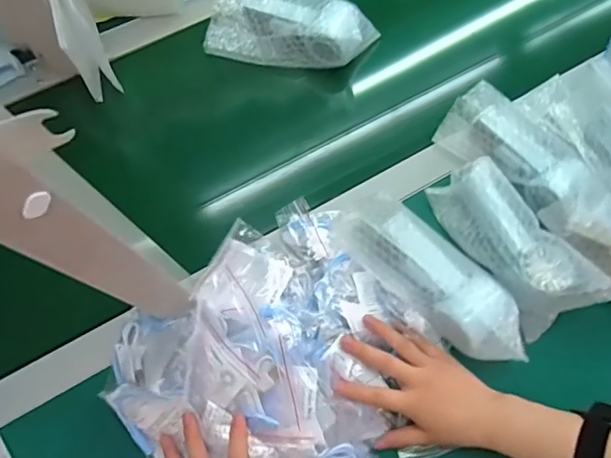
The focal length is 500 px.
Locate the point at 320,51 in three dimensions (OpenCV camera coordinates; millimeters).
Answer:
(19, -218, 596)

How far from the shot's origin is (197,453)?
1.510ft

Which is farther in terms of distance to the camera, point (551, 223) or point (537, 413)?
point (551, 223)

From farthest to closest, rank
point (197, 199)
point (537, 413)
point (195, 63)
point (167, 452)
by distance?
point (197, 199) → point (195, 63) → point (167, 452) → point (537, 413)

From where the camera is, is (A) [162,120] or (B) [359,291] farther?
(A) [162,120]

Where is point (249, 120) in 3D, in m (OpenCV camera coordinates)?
(-0.097, -0.195, 0.883)

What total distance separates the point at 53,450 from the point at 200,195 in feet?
1.442

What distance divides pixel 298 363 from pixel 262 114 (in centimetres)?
53.8

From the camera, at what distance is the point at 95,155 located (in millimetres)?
766

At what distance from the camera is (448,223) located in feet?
1.771

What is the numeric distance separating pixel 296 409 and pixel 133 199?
0.503 metres

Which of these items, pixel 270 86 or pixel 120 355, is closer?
pixel 120 355

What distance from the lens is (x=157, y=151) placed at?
83.1 centimetres

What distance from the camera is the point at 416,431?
47.0 centimetres

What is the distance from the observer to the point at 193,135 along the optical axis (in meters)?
0.855

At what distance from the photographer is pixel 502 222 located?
48.5 cm

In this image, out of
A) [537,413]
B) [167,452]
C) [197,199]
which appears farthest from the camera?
[197,199]

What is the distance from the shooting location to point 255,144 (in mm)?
898

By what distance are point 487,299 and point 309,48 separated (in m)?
0.359

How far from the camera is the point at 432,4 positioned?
36.54 inches

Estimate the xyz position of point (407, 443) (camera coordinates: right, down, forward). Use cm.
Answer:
(9.7, 20.0, 47.3)

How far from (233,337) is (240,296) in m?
0.037

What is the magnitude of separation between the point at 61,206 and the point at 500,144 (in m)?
0.454
